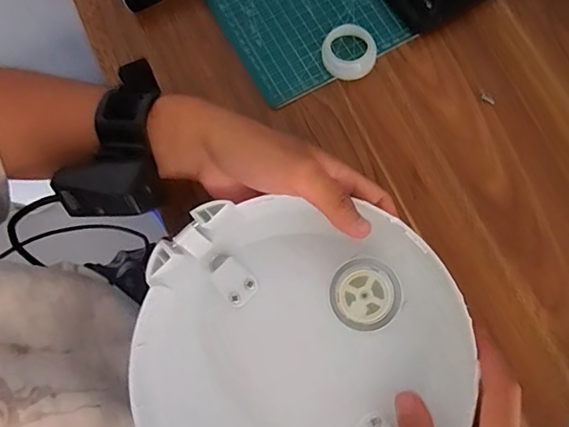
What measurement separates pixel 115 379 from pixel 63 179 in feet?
0.470

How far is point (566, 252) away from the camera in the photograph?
0.351m

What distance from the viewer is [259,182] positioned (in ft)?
0.979

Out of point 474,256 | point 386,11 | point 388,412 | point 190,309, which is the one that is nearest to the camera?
point 388,412

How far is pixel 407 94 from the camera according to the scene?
38.2 cm

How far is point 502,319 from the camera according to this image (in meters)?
0.344

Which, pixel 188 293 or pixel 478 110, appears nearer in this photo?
pixel 188 293

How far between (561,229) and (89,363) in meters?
0.359

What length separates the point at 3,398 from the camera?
261 millimetres

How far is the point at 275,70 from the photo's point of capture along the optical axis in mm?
400

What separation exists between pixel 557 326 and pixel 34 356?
13.81 inches

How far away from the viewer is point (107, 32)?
1.406 feet

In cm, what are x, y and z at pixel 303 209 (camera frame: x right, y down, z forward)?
(1.4, -0.3, 32.9)

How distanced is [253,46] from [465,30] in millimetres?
183

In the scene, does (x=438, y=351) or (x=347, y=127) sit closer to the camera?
(x=438, y=351)

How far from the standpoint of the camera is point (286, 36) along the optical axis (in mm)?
408

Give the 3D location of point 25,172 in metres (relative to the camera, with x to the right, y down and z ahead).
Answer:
(-0.186, -0.031, 0.362)

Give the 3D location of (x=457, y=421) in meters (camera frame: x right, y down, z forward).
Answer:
(0.105, 0.126, 0.286)

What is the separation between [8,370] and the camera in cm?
28.2

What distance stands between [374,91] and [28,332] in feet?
0.982

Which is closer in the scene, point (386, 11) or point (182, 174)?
point (182, 174)

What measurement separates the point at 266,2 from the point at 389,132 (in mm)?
163

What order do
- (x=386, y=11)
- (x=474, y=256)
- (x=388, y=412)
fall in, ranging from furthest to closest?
(x=386, y=11)
(x=474, y=256)
(x=388, y=412)
